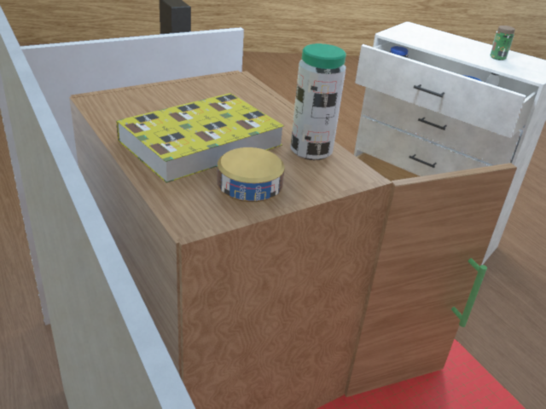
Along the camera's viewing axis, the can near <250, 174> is 69.7 cm out.
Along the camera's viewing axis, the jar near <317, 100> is 75.2 cm out.
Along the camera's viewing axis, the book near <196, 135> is 77.7 cm out.
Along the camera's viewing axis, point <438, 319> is 98.7 cm out.
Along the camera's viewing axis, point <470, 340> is 206.2 cm out.
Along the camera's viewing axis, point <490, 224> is 89.2 cm out.
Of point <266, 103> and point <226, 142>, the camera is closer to point <226, 142>.
